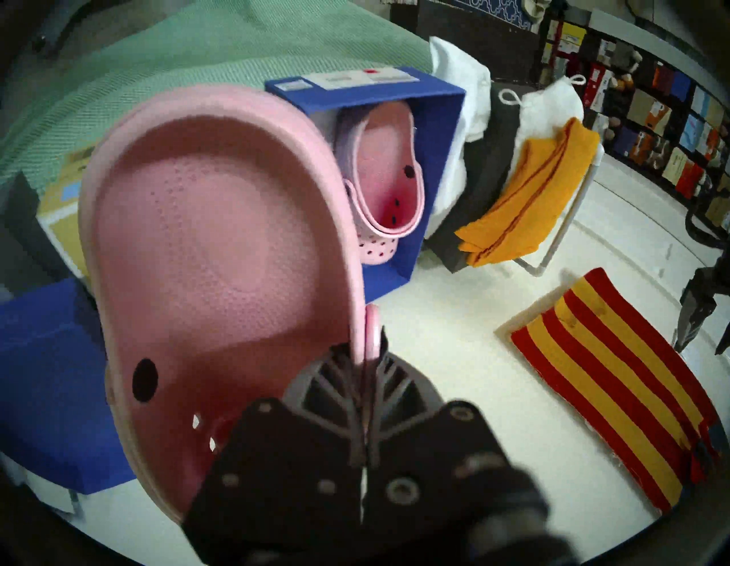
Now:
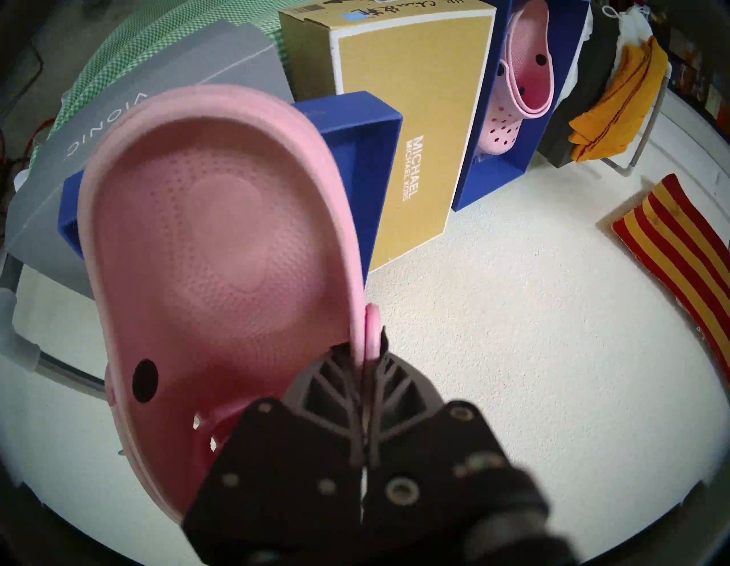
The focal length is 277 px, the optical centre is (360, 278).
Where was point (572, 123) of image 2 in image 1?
[458, 233]
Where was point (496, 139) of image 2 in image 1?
[369, 252]
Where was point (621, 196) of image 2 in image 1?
[532, 296]
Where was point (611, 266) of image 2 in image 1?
[505, 384]
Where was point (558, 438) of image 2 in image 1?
out of view
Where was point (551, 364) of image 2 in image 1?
hidden
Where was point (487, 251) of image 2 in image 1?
hidden
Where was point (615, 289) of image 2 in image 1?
[506, 412]
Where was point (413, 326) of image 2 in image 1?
hidden
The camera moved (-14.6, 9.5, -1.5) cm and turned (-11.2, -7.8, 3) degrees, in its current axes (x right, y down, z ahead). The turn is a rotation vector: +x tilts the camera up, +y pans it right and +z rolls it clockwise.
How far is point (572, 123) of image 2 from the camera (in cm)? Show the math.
Match in image 1: (458, 233)
Lens distortion: too large to triangulate
Depth by eye ≈ 38.4 cm
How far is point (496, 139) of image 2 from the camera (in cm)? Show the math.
Match in image 1: (369, 252)
Lens distortion: too large to triangulate
Depth by eye ≈ 40.0 cm
